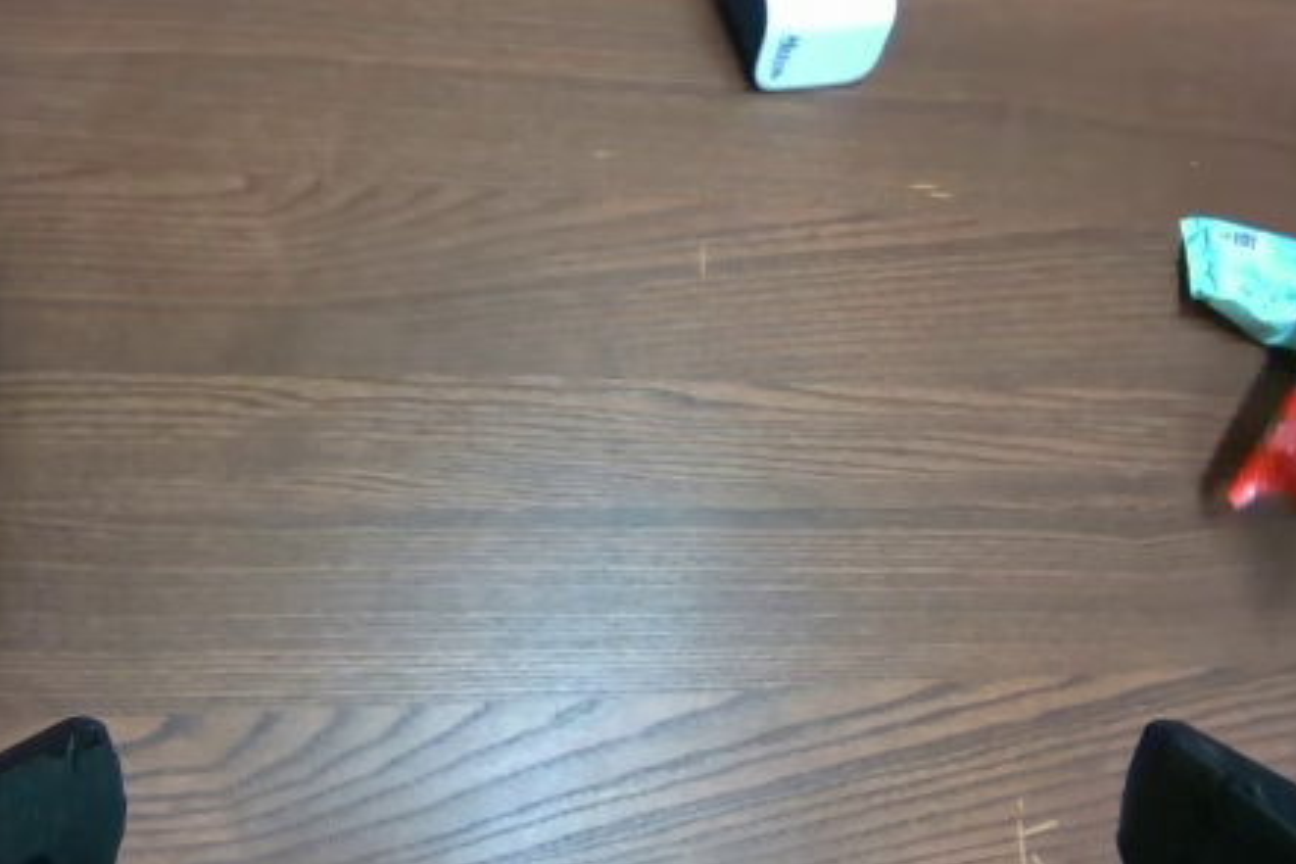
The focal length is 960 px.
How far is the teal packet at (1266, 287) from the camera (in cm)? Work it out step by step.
Physical span ≈ 6.3 cm
Opposite edges: (1253, 335), (1281, 236)
Apparent span = √((1281 - 1253)² + (335 - 236)²) = 103 px
Depth = focal length · physical span / apparent span = 960 · 6.3 / 103 = 58.7 cm
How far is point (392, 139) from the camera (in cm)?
54.2
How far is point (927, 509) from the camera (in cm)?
50.7
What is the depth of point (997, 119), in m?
0.639
